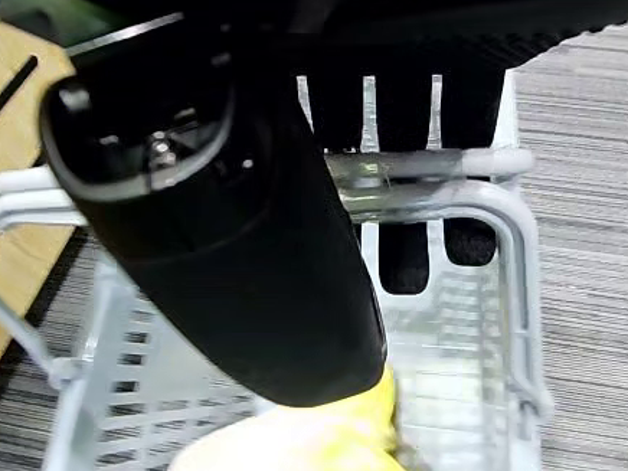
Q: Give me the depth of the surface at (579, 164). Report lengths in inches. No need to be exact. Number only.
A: 29
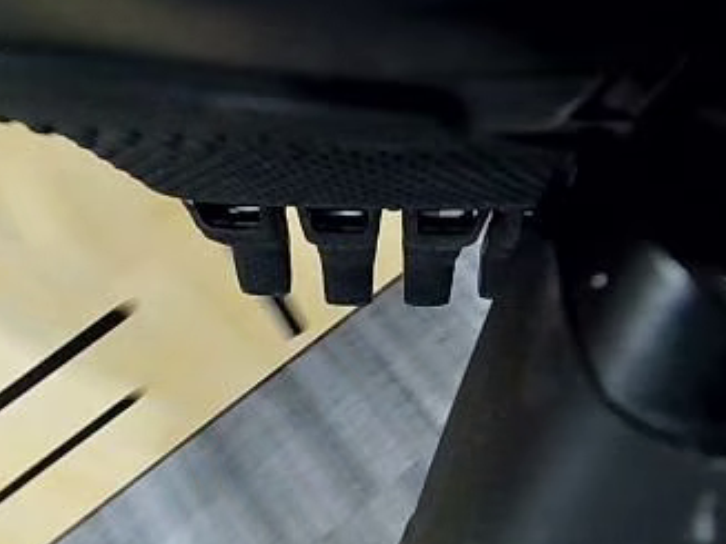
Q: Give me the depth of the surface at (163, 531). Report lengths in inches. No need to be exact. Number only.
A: 25
